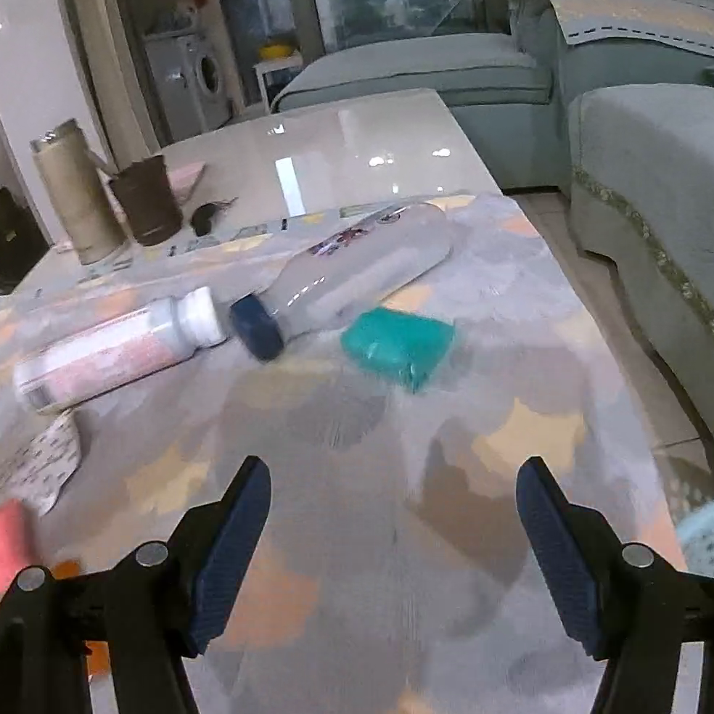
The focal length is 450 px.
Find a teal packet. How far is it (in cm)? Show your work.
Pixel: (399, 343)
Opposite edges: (354, 322), (441, 362)
Span in pixels = √((441 − 354)² + (362 − 322)²) = 96 px
Physical span ≈ 5.2 cm
Distance from the camera = focal length × physical span / span in pixels = 450 × 5.2 / 96 = 24.4 cm
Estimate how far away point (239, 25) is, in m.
2.591
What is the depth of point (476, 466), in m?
0.197
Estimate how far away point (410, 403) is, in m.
0.230
